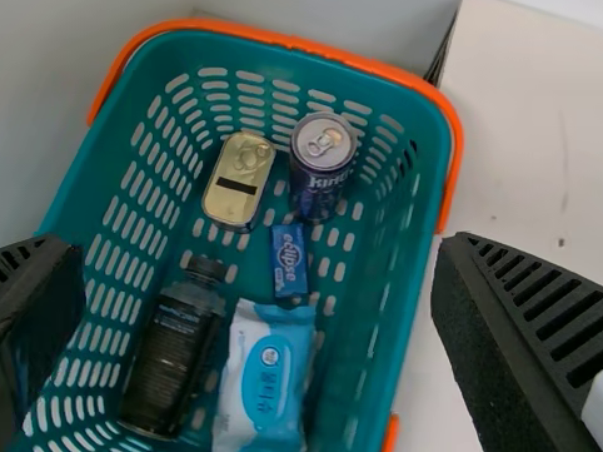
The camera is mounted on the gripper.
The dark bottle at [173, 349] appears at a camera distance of 0.44 metres.
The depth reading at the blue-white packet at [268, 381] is 0.45 metres.
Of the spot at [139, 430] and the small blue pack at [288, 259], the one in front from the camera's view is the spot at [139, 430].
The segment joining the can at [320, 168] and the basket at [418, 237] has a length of 0.10 metres.
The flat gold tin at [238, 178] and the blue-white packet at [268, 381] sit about 0.20 metres from each other.
